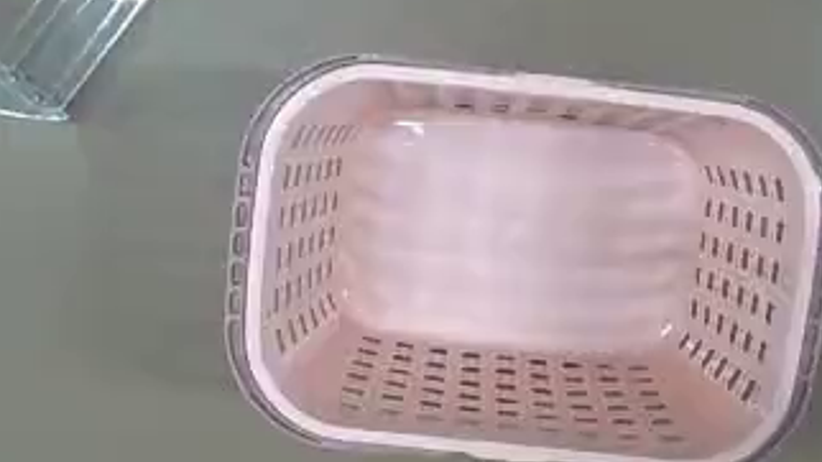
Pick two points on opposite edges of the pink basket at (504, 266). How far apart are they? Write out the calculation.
Real size: about 19.6 cm
Opposite edges: (512, 459), (549, 78)
Size in pixels = sqrt((549 - 512)^2 + (459 - 78)^2) = 383 px
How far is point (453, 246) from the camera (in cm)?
66.4
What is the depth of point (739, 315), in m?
0.574
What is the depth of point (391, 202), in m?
0.659
